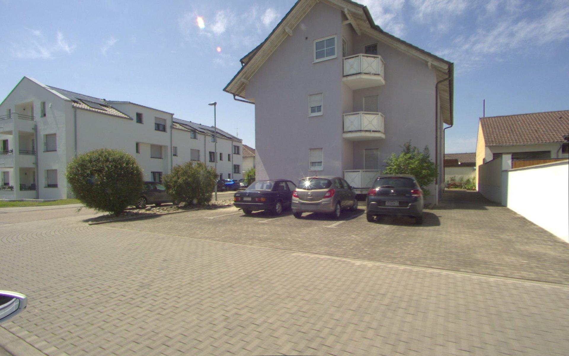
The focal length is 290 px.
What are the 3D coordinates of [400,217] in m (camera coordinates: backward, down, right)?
(-10.42, 1.18, 4.13)

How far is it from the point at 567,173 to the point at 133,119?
31343 mm

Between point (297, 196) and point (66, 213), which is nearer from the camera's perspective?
point (297, 196)

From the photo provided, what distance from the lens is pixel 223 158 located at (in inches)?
1677

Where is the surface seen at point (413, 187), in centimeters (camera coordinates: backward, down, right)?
(-873, 11, 387)

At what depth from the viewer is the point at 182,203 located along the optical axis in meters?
14.8

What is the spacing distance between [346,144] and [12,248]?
44.9 feet

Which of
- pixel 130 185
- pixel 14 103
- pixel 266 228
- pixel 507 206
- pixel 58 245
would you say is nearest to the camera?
pixel 58 245

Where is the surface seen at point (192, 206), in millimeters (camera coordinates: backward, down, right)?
(-14796, 1101, -4693)

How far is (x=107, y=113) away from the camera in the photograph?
26305 millimetres

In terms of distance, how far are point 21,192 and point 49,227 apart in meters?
20.7

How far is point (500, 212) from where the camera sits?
11742 mm

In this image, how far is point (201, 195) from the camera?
15106 millimetres

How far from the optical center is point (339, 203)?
10.3 m

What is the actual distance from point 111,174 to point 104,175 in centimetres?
23

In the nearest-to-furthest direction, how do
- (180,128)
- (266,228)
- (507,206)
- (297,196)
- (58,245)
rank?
(58,245) → (266,228) → (297,196) → (507,206) → (180,128)

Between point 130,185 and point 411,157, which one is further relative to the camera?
point 411,157

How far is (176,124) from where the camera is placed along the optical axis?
1433 inches

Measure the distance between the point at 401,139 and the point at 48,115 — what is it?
2817 centimetres

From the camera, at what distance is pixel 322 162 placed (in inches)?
623

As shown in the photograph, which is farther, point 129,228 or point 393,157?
point 393,157

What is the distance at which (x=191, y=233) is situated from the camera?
788 cm

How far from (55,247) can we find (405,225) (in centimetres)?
919
